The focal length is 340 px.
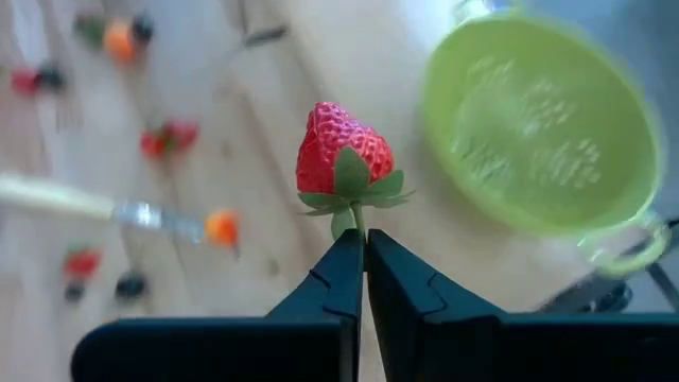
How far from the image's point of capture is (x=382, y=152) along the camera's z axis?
113mm

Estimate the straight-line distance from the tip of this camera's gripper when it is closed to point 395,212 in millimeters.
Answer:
136

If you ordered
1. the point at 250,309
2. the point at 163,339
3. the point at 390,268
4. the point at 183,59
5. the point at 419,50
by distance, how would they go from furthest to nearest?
the point at 183,59 → the point at 250,309 → the point at 419,50 → the point at 390,268 → the point at 163,339

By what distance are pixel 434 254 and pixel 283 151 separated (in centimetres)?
23.1

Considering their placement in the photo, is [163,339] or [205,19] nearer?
[163,339]

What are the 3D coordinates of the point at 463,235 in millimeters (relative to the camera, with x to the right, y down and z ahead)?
(90, 32, 244)

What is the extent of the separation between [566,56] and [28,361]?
0.494 m

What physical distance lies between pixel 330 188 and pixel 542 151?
21.8 cm

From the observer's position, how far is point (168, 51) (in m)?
0.429

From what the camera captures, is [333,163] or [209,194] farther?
[209,194]

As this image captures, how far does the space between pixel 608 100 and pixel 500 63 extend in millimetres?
74

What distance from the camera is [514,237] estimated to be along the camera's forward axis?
251 millimetres

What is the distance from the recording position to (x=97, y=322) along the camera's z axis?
31.6 cm

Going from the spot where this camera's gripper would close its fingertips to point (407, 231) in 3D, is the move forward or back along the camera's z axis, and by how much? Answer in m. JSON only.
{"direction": "forward", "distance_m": 0.130}

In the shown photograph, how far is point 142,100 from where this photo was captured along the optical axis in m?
0.400

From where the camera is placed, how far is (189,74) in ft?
1.385

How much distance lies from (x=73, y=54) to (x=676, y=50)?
2137mm

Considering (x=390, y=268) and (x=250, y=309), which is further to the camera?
(x=250, y=309)

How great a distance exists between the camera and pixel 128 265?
33.6cm

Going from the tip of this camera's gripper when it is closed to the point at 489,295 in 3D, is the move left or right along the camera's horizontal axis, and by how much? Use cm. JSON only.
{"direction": "right", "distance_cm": 9.3}

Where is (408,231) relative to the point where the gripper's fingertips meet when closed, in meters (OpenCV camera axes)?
(0.039, 0.010, 0.130)

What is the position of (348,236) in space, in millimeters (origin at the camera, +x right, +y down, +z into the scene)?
(3, 13, 99)

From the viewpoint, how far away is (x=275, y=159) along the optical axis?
0.401 metres

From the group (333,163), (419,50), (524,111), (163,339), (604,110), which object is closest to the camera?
(163,339)

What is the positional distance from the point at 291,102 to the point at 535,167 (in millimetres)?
285

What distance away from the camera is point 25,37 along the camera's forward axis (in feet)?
1.329

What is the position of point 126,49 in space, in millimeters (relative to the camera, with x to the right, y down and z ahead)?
(-249, -167, 406)
